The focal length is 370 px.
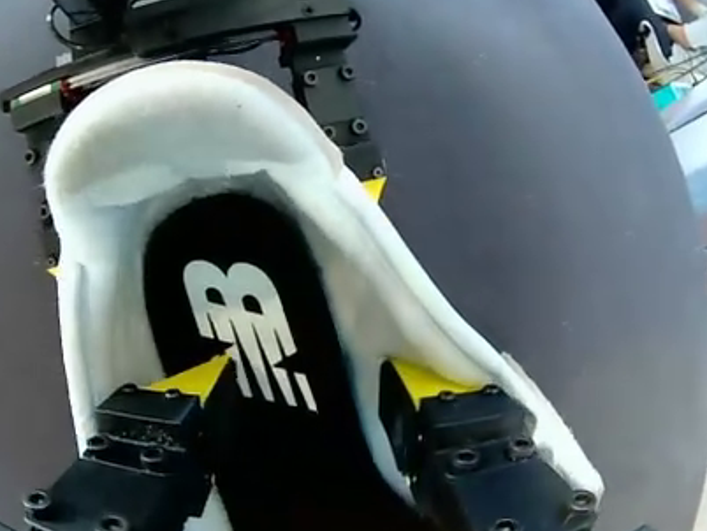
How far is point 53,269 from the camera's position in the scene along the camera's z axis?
0.094m

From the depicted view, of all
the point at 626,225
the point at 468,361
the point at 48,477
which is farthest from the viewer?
the point at 626,225

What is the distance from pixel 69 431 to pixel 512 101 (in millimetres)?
310

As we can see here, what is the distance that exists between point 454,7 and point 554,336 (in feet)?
0.738

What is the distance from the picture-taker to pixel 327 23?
10.4 cm

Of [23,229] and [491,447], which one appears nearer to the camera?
[491,447]

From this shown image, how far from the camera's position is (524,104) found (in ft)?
0.688

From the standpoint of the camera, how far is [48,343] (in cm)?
12.7

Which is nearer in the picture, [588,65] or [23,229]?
[23,229]

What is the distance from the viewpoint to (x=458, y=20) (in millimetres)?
207

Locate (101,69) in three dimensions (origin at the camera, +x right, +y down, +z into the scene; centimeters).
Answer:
(-8.5, -6.5, 9.2)

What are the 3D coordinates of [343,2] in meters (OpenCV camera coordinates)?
(-0.001, -0.087, 0.101)

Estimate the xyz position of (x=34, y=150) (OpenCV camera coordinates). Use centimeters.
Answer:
(-10.8, -3.6, 8.7)

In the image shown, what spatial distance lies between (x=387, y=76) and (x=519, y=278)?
0.132m

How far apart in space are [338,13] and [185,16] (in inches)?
1.98

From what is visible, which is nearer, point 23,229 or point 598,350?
point 23,229

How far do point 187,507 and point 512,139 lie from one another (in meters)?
0.230

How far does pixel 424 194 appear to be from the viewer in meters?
0.181

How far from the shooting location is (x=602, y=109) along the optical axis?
236 millimetres

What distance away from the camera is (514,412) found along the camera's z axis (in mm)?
78

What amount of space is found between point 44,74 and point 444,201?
0.611 ft

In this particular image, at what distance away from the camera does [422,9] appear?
0.660 ft

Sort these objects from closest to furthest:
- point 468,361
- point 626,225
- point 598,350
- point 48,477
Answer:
point 468,361 < point 48,477 < point 598,350 < point 626,225
